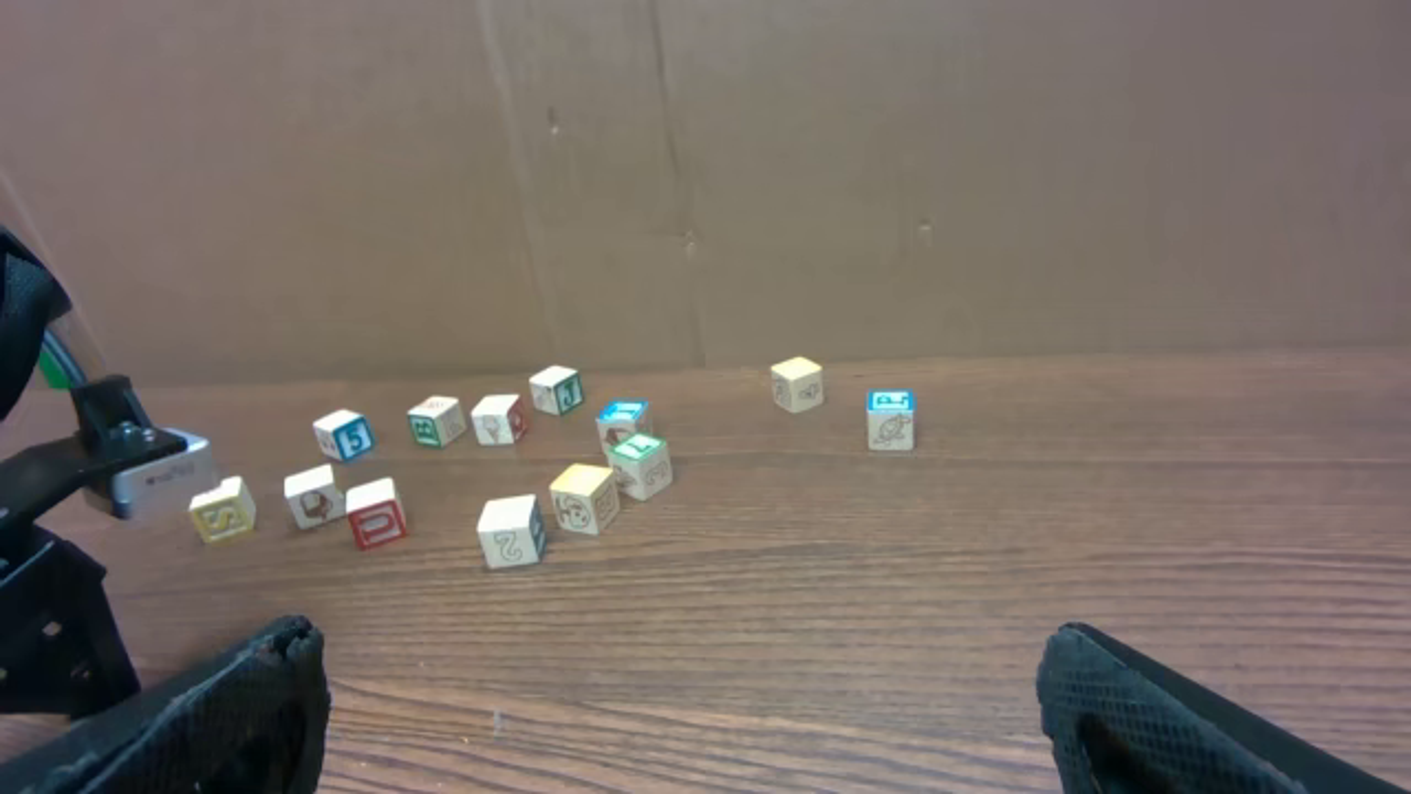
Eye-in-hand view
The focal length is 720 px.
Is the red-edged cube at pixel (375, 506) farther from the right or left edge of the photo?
right
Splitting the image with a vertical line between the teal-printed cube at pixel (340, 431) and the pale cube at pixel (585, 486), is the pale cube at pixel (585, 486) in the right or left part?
right
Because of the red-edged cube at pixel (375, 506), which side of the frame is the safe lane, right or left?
right
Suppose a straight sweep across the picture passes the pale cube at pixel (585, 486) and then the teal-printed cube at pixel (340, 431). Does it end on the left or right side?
left
